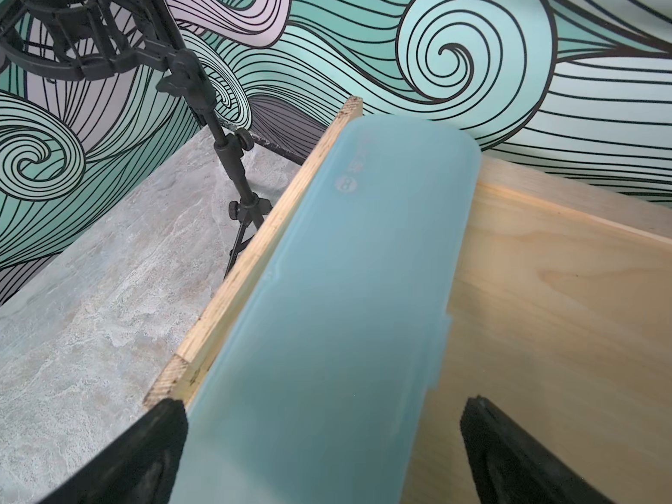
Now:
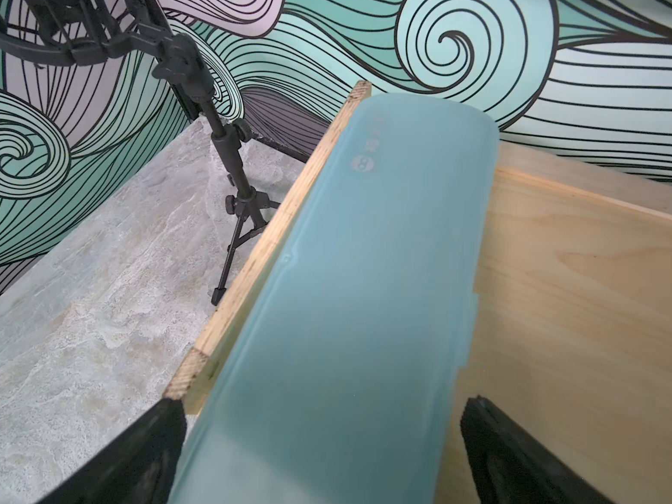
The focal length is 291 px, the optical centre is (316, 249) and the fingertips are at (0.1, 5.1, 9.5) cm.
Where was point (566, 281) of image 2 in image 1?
[545, 299]
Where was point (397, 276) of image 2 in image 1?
[379, 291]
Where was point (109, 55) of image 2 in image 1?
[116, 70]
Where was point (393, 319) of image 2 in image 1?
[373, 333]
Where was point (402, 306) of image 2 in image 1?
[382, 321]
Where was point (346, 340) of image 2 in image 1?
[326, 353]
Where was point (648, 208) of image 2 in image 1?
[634, 228]
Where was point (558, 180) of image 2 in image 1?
[544, 197]
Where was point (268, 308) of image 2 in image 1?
[252, 318]
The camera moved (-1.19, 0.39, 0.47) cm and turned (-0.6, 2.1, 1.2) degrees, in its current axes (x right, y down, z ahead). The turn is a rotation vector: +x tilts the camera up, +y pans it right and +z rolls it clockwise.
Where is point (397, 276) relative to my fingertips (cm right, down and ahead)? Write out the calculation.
In image 1: (379, 291)
Lens distortion: small
Without the rotation = (379, 291) rotated by (0.6, -2.1, -1.2) degrees = (369, 286)
Shift in x = 369 - 397 = -28 px
Pixels from centre = 369 - 316 = 53 px
Depth = (focal length · move right - pixels from centre · move ahead) / shift = (291 · (-1.19) - 53 · 0.47) / (-28) = (-346.29 - 24.91) / (-28) = -371.2 / (-28) = 13.3 cm
Right of the camera = (x - centre x) · depth / focal length = (397 - 316) · 13.3 / 291 = 3.7 cm
Down from the camera = (y - centre y) · depth / focal length = (276 - 249) · 13.3 / 291 = 1.2 cm
Offset = (right, down, depth) - fingertips = (3.7, 1.2, 13.3) - (0.1, 5.1, 9.5) = (3.6, -3.9, 3.8) cm
Between the fingers? no
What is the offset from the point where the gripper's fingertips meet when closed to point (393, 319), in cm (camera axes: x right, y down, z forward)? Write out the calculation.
In image 1: (373, 333)
Lens distortion: small
Without the rotation = (373, 333) rotated by (0.6, -2.1, -1.2) degrees = (364, 328)
Shift in x = 364 - 393 = -29 px
Pixels from centre = 364 - 316 = 48 px
Depth = (focal length · move right - pixels from centre · move ahead) / shift = (291 · (-1.19) - 48 · 0.47) / (-29) = (-346.29 - 22.56) / (-29) = -368.85 / (-29) = 12.7 cm
Right of the camera ≈ 3.4 cm
Down from the camera ≈ 2.9 cm
Offset = (right, down, depth) - fingertips = (3.4, 2.9, 12.7) - (0.1, 5.1, 9.5) = (3.3, -2.2, 3.2) cm
Between the fingers? no
